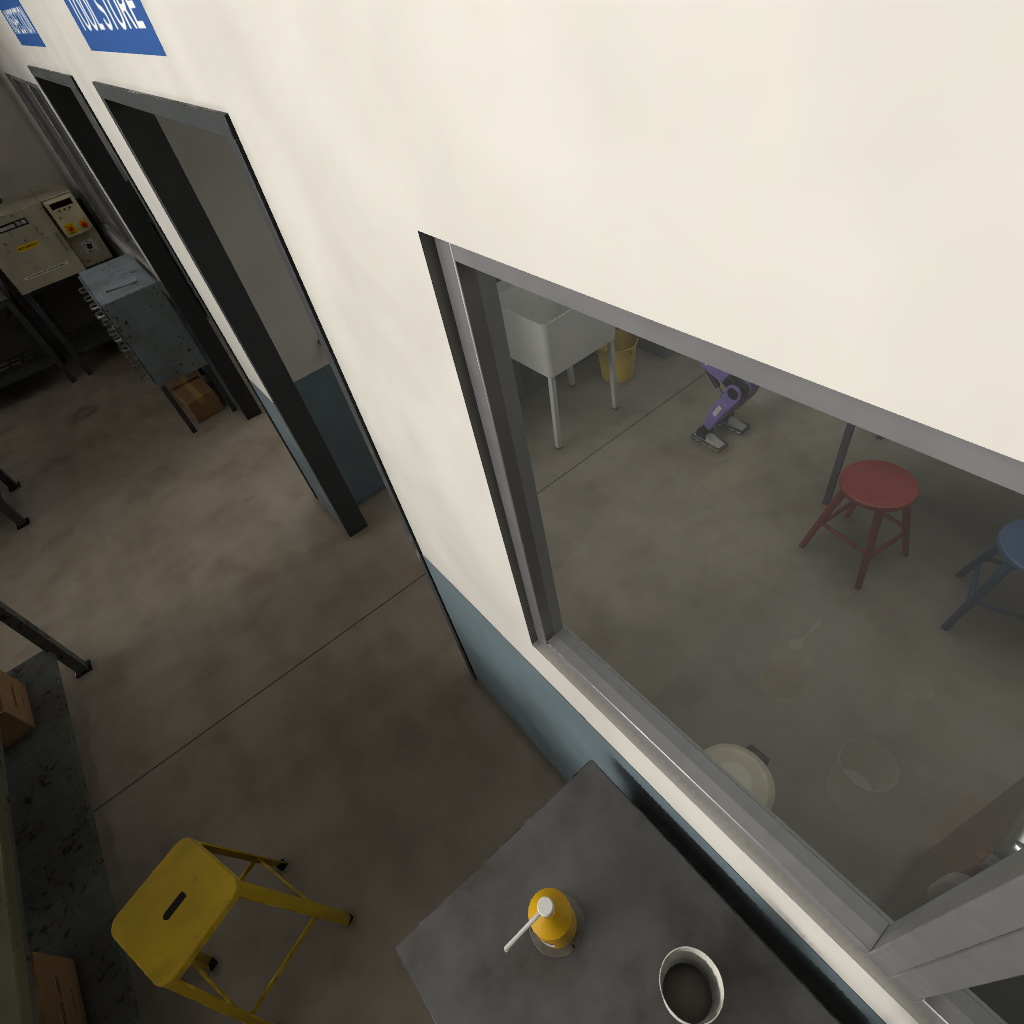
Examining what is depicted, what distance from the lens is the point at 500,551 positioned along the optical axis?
1273mm

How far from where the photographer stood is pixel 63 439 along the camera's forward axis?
184.76 inches

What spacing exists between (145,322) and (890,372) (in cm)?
454.8

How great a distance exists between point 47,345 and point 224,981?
530.1 cm

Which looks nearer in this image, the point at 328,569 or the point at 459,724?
the point at 459,724

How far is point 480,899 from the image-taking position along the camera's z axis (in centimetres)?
131.5

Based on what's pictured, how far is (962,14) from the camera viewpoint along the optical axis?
0.263 meters

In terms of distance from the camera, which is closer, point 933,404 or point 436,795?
point 933,404

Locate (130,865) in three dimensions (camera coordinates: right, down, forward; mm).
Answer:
(-1522, 1410, 2340)

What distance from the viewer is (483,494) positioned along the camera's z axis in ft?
3.769

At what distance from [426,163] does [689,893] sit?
1.432 meters

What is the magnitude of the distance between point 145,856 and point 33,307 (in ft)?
15.569

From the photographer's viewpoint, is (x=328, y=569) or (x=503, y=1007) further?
(x=328, y=569)

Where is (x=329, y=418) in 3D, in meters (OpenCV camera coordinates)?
(-0.979, -0.501, 3.146)

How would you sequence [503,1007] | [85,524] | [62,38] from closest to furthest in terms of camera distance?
[503,1007], [62,38], [85,524]

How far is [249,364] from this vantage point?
8.908 ft

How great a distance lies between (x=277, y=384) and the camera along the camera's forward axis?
8.744ft

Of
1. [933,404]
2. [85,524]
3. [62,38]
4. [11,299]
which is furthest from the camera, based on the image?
[11,299]

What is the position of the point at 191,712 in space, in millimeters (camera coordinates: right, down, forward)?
(-1515, 948, 2774)

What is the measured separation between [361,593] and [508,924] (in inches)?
80.17

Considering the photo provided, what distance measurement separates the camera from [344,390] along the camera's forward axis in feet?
4.981

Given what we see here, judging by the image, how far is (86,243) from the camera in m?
4.918

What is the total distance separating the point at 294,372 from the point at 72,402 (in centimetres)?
352.4
